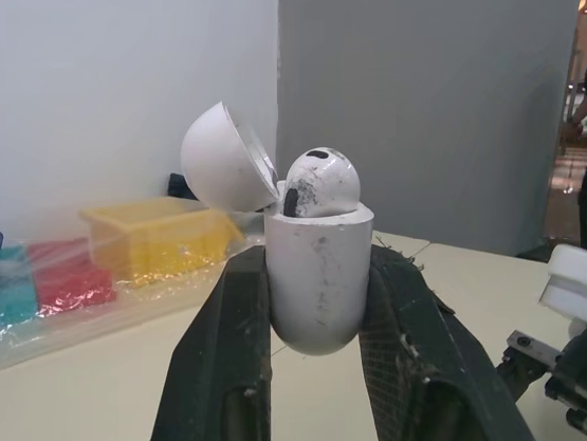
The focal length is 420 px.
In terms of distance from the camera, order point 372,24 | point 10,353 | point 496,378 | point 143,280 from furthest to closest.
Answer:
point 372,24 > point 143,280 > point 10,353 > point 496,378

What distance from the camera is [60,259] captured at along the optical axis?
447mm

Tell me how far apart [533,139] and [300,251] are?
0.898 metres

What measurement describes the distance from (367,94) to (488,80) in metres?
0.235

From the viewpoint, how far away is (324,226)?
7.2cm

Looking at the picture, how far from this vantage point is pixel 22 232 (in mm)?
510

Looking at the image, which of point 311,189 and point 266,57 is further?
point 266,57

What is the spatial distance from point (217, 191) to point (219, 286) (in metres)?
0.018

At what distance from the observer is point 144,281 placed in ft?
1.465

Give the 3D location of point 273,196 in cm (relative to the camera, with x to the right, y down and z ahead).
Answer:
(-0.4, -0.5, 7.8)

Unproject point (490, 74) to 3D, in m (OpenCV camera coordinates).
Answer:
(0.388, -0.288, 0.811)

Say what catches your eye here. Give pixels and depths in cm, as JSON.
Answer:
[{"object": "open earbud case", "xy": [318, 276], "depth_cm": 7.4}, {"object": "yellow box", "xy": [156, 237], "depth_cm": 49.4}]

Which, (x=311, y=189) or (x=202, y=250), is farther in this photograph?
(x=202, y=250)

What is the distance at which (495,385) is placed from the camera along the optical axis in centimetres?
6.0

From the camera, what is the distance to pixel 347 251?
0.074 meters

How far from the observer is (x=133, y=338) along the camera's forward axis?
1.175 ft

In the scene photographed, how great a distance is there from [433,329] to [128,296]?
1.332 ft

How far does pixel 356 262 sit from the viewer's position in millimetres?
76
